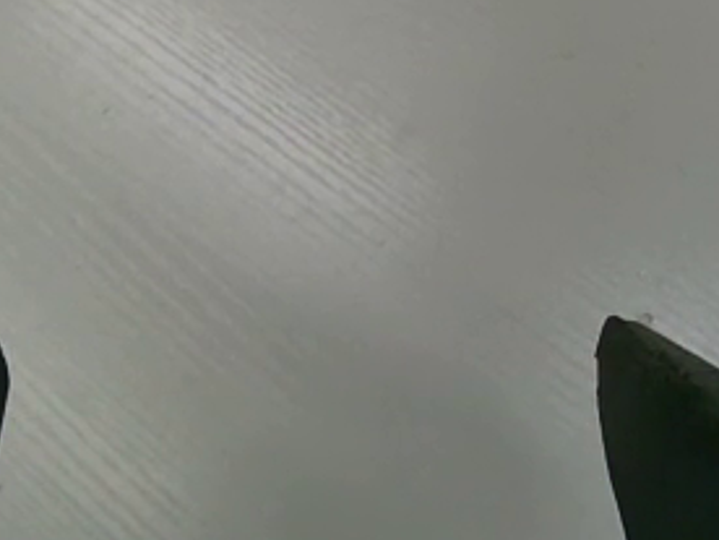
How much distance separates the camera from point (498, 134)?
a: 30.9 cm
b: 14.6 cm
c: 6.9 cm
d: 3.3 cm
a

how far is it point (691, 447) to point (498, 134)
a: 20.8 cm
b: 32.4 cm
a

Need to know the nearer one: point (600, 525) or point (691, 447).
a: point (691, 447)
b: point (600, 525)
a

Estimate how far from the lens point (543, 363) is.
a: 6.0 cm
b: 29.9 cm
c: 17.5 cm
d: 10.2 cm
b

From the viewpoint of this shot, is point (537, 316) under 55 cm away?
a: Yes
b: No
a

If I drew a straight line from point (543, 363) to point (537, 316), how long would it be?
1.4 cm.

From point (600, 525), how far is point (152, 136)?
a: 24.9 cm
b: 17.7 cm
b

What's the depth of point (181, 9) in this frame?
a: 53.1 cm
b: 12.6 cm
c: 20.4 cm
d: 32.9 cm
d

